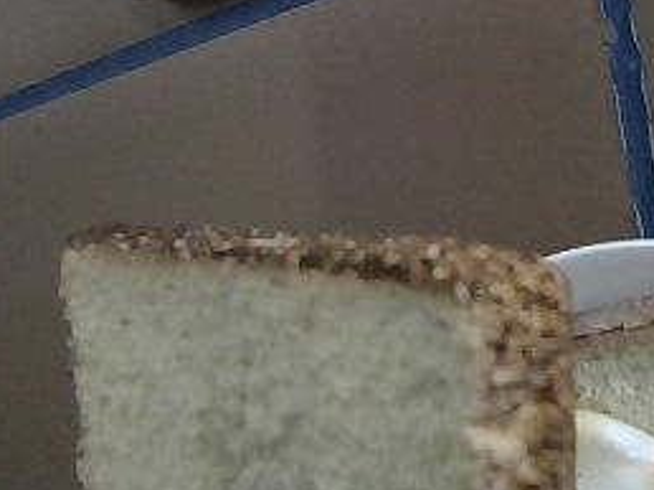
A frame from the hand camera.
Operator: 0.2 metres — is the spot at pixel (447,237) closer than that to the camera?
Robot: No
Operator: In this picture, how far from the camera is the spot at pixel (434,354)?
Robot: 0.132 metres
Operator: How far is the spot at pixel (178,290) from where the picture was taken?
Robot: 0.153 metres
